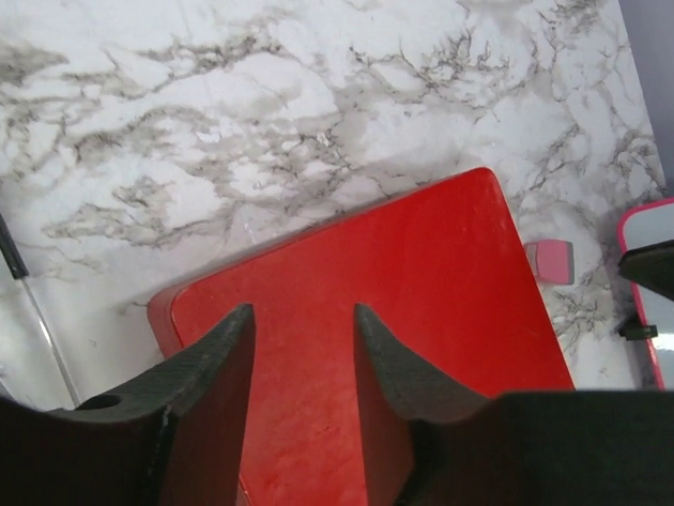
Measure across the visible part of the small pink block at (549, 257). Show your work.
Real size ≈ 4.1 cm
Edges: (549, 240), (549, 282)
Size in pixels = 282 − 240 = 42 px
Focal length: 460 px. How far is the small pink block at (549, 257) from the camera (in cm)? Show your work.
Distance = focal length × real size ÷ size in pixels = 460 × 4.1 ÷ 42 = 44.9 cm
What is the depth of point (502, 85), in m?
0.459
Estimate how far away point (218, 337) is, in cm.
11.0
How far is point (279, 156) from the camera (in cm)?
32.5
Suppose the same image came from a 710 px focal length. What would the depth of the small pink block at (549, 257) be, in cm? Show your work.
Distance = focal length × real size ÷ size in pixels = 710 × 4.1 ÷ 42 = 69.3 cm
